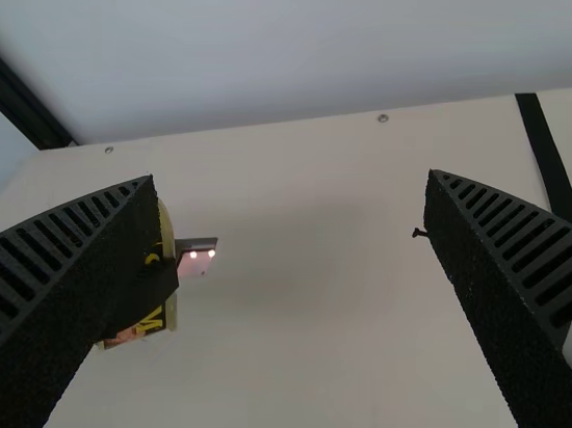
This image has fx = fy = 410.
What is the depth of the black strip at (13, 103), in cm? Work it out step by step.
Physical size ≈ 5.7 cm
Edge pixels: (3, 113), (29, 89)
Size in pixels = √((29 − 3)² + (113 − 89)²) = 35 px
Depth = focal length × physical size / size in pixels = 410 × 5.7 / 35 = 66.8 cm
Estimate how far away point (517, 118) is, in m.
0.487
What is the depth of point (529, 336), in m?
0.070
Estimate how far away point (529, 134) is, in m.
0.466
